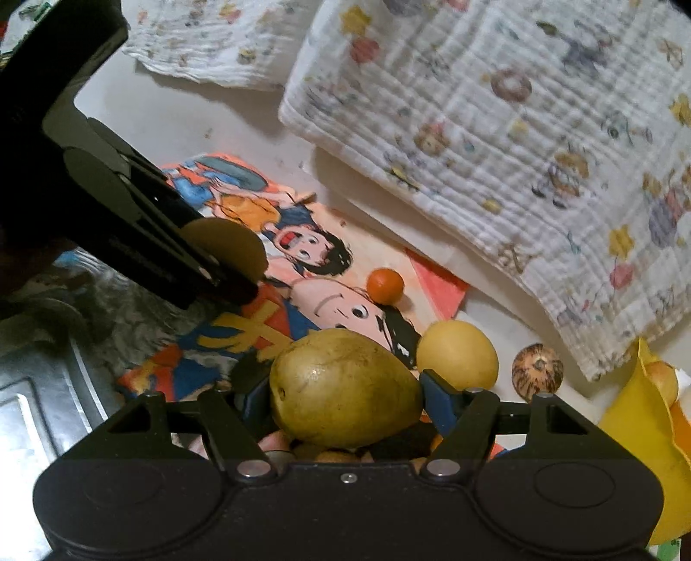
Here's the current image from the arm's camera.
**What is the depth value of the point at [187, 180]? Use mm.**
~312 mm

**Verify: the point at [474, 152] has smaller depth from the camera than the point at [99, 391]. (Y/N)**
N

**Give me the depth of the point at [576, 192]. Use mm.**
~215 mm

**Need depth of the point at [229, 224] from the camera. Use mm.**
~193 mm

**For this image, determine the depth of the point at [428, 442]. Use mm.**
~179 mm

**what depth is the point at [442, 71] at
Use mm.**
~224 mm

